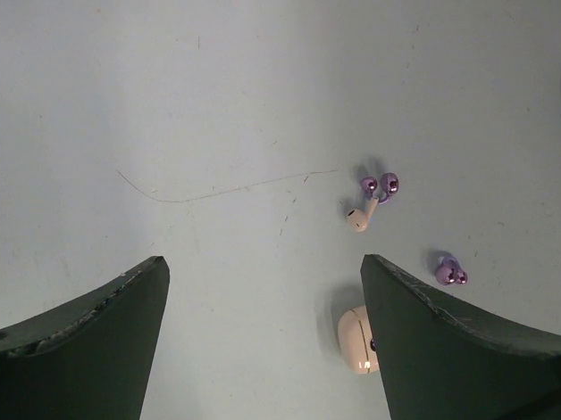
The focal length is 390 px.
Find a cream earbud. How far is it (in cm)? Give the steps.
Position in the image: (358, 218)
Edges: (351, 226), (378, 199)
Apparent size = sqrt((378 - 351)^2 + (226 - 199)^2) = 38 px
Real size ≈ 3.1 cm
Depth = focal length * real size / apparent size = 390 * 3.1 / 38 = 31.8 cm
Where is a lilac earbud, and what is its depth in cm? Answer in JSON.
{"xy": [450, 274], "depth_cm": 32.9}
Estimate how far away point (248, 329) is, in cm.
30.2
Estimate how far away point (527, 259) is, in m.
0.361
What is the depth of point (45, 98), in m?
0.256
